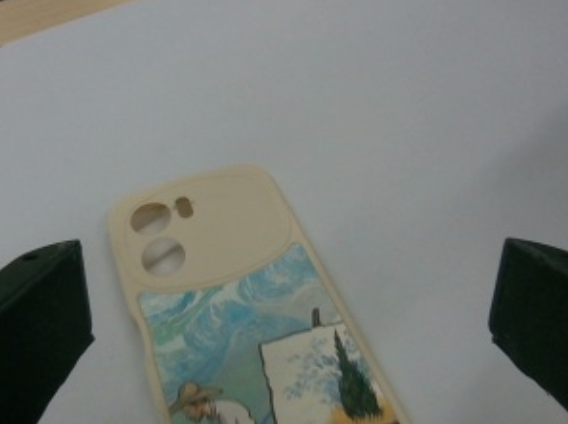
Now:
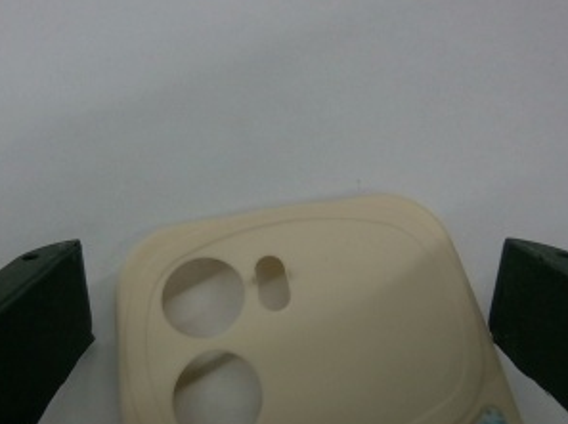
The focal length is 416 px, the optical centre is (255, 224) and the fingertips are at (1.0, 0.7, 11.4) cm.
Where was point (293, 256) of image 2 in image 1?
[194, 195]
